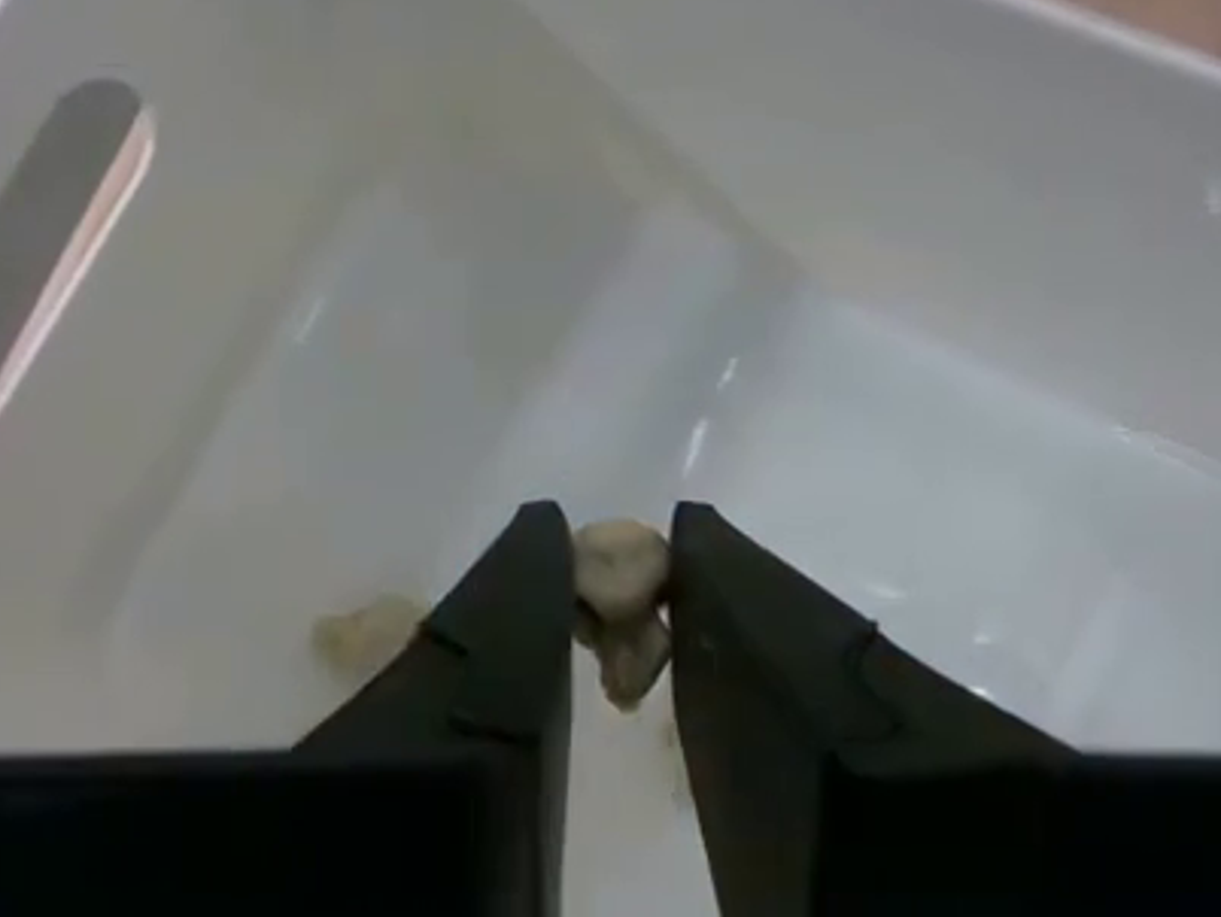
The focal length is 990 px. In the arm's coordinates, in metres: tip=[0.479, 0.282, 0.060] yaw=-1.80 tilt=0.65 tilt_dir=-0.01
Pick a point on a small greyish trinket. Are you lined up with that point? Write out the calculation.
Small greyish trinket: at (612, 578)
Where the gripper would land, going straight down: (648, 583)
Offset right in the picture ≈ 0.000 m
Offset up in the picture ≈ -0.003 m
Picture right, in the arm's axes = (cos(yaw), sin(yaw)) = (cos(-1.80), sin(-1.80)) = (-0.227, -0.974)
Picture up, in the arm's axes = (-sin(yaw), cos(yaw)) = (0.974, -0.227)
Move = offset right * picture right + offset up * picture up = 0.000 * (-0.227, -0.974) + (-0.003) * (0.974, -0.227) = (-0.003, 0.001) m
Target = tip + move = (0.479, 0.282) + (-0.003, 0.001) = (0.476, 0.283) m
Distance to move = sqrt((-0.003)^2 + 0.001^2) = 0.003 m
Lined up (within 0.02 m)? 0.003 < 0.02, so yes
